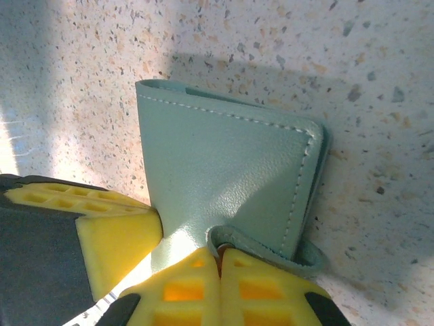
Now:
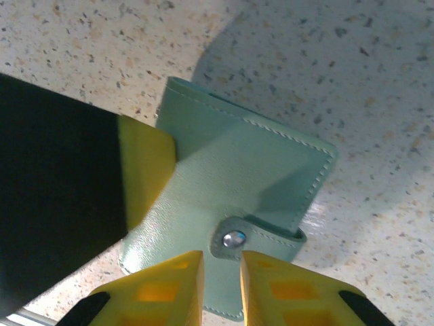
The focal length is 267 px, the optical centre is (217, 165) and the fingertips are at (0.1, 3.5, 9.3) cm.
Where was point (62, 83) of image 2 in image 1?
[109, 99]
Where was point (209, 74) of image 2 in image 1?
[209, 61]
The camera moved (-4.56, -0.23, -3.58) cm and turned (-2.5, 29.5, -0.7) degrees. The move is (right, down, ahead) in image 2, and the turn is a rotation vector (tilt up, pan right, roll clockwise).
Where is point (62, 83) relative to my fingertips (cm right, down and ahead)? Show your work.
In image 1: (109, 99)
Lens distortion: small
Corrected for the turn = (109, 99) rotated by (2.5, -29.5, 0.7) degrees = (-122, 47)
Parallax in x = -122 − 62 = -184 px
Pixels from centre = -122 − 217 = -339 px
Depth = (focal length × move right − pixels from centre × move ahead) ÷ parallax = (267 × (-4.56) − (-339) × (-3.58)) ÷ (-184) = (-1217.52 − 1213.62) ÷ (-184) = -2431.14 ÷ (-184) = 13.2 cm
Right of the camera = (x − centre x) × depth ÷ focal length = (62 − 217) × 13.2 ÷ 267 = -7.7 cm
Down from the camera = (y − centre y) × depth ÷ focal length = (83 − 165) × 13.2 ÷ 267 = -4.1 cm
From the fingertips = (right, down, depth) − fingertips = (-7.7, -4.1, 13.2) − (0.1, 3.5, 9.3) = (-7.8, -7.6, 3.9) cm
Between the fingers? no
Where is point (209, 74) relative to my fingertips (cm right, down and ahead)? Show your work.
In image 1: (209, 61)
Lens distortion: small
Corrected for the turn = (209, 61) rotated by (2.5, -29.5, 0.7) degrees = (55, 27)
Parallax in x = 55 − 209 = -154 px
Pixels from centre = 55 − 217 = -162 px
Depth = (focal length × move right − pixels from centre × move ahead) ÷ parallax = (267 × (-4.56) − (-162) × (-3.58)) ÷ (-154) = (-1217.52 − 579.96) ÷ (-154) = -1797.48 ÷ (-154) = 11.7 cm
Right of the camera = (x − centre x) × depth ÷ focal length = (209 − 217) × 11.7 ÷ 267 = -0.4 cm
Down from the camera = (y − centre y) × depth ÷ focal length = (74 − 165) × 11.7 ÷ 267 = -4.0 cm
From the fingertips = (right, down, depth) − fingertips = (-0.4, -4.0, 11.7) − (0.1, 3.5, 9.3) = (-0.5, -7.5, 2.4) cm
Between the fingers? no
